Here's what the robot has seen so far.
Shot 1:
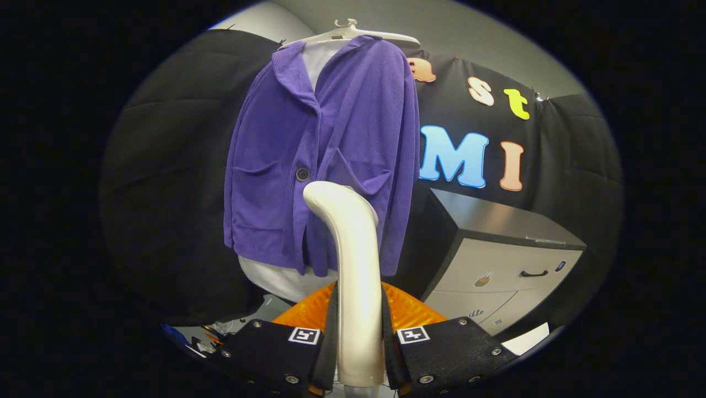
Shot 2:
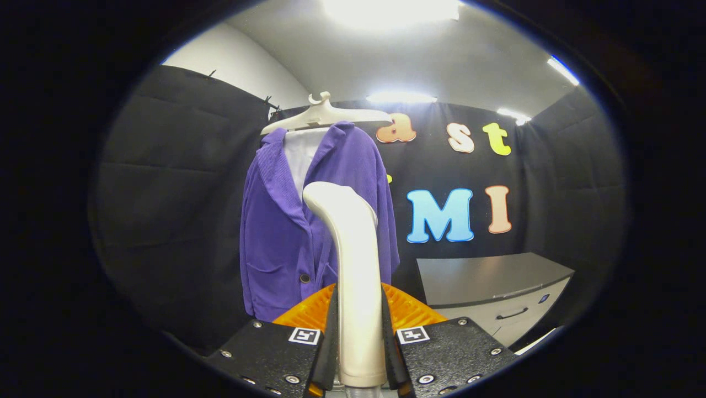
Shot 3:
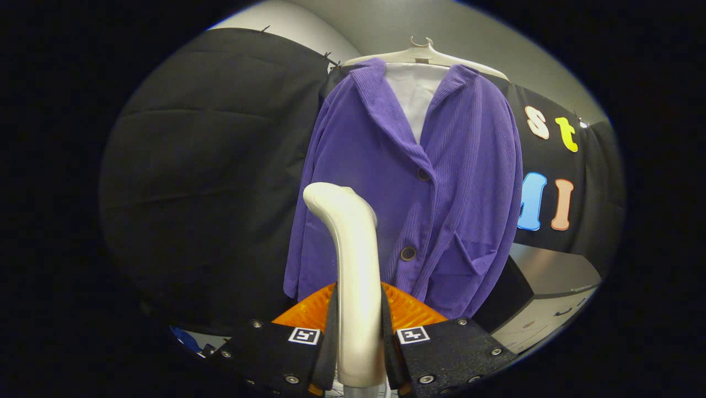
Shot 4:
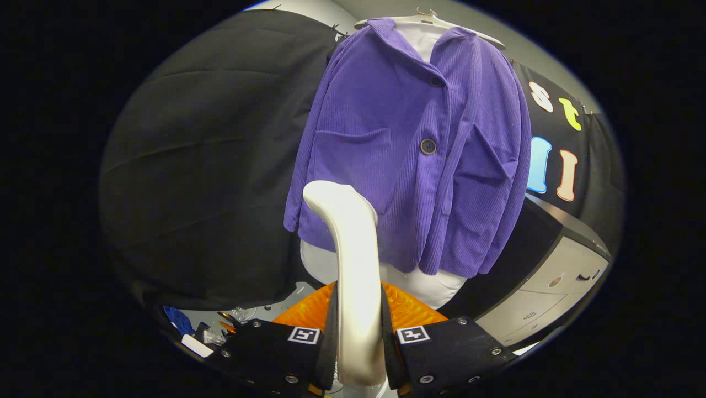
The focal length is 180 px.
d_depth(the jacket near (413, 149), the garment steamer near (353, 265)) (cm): 10.0
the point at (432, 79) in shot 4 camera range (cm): 17.5
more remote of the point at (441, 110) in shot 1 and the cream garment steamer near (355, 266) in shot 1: point at (441, 110) in shot 1
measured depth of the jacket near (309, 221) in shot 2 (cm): 34.8
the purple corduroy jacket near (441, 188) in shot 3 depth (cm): 21.4
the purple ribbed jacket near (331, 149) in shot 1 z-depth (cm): 24.8
